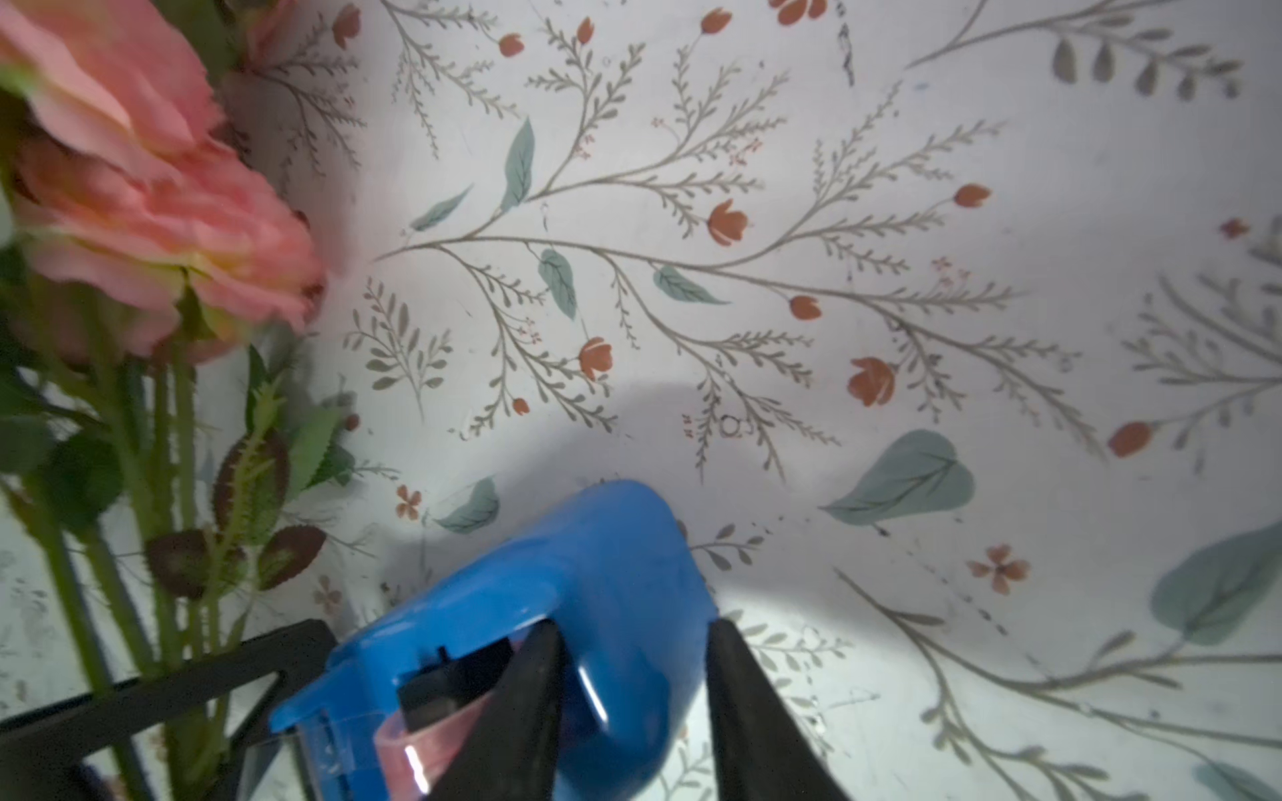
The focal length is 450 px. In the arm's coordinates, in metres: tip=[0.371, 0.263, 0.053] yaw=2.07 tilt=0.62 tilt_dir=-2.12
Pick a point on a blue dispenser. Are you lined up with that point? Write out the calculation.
Blue dispenser: at (598, 571)
Going straight down, the gripper lands at: (638, 647)
Offset right in the image ~ -0.008 m
Offset up in the image ~ 0.015 m
Image right, in the arm's axes = (cos(yaw), sin(yaw)) = (cos(2.07), sin(2.07)) = (-0.479, 0.878)
Image up, in the arm's axes = (-sin(yaw), cos(yaw)) = (-0.878, -0.479)
Move = offset right * image right + offset up * image up = -0.008 * (-0.479, 0.878) + 0.015 * (-0.878, -0.479) = (-0.009, -0.014) m
New position = tip + move = (0.371, 0.263) + (-0.009, -0.014) = (0.362, 0.249) m
Distance to move = sqrt((-0.009)**2 + (-0.014)**2) = 0.017 m
Lined up (within 0.02 m)? 0.017 < 0.02, so yes
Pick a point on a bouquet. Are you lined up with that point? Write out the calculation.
Bouquet: at (157, 254)
Going straight down, the gripper lands at: (638, 647)
Offset right in the image ~ -0.129 m
Offset up in the image ~ 0.086 m
Image right, in the arm's axes = (cos(yaw), sin(yaw)) = (cos(2.07), sin(2.07)) = (-0.479, 0.878)
Image up, in the arm's axes = (-sin(yaw), cos(yaw)) = (-0.878, -0.479)
Move = offset right * image right + offset up * image up = -0.129 * (-0.479, 0.878) + 0.086 * (-0.878, -0.479) = (-0.014, -0.154) m
New position = tip + move = (0.371, 0.263) + (-0.014, -0.154) = (0.357, 0.109) m
Distance to move = sqrt((-0.014)**2 + (-0.154)**2) = 0.155 m
Lined up (within 0.02 m)? 0.155 >= 0.02, so no
